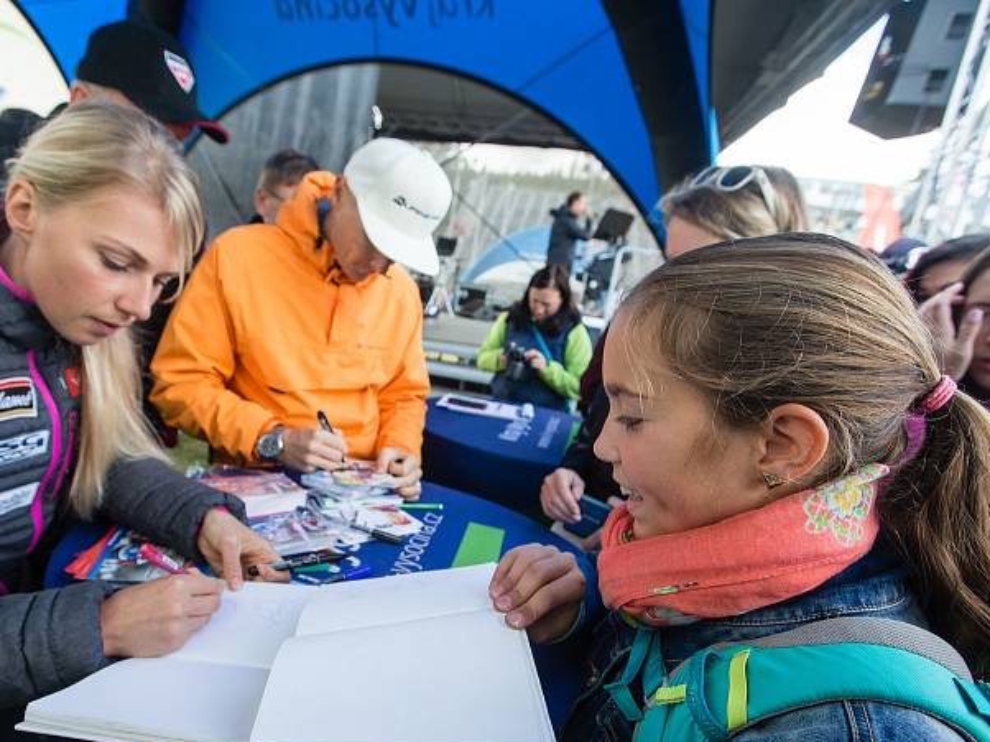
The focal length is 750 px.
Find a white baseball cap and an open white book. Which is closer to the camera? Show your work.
White baseball cap: at (400, 199), depth ≈ 109.6 cm
Open white book: at (329, 688), depth ≈ 52.7 cm
Depths: 52.7 < 109.6
Closer to the camera: open white book
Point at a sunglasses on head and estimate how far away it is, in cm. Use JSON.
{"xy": [739, 181], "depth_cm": 106.3}
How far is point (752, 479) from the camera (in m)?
0.513
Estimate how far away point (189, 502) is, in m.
0.803
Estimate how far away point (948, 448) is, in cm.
52.5
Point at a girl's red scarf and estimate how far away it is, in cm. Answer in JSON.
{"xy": [740, 553], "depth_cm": 49.0}
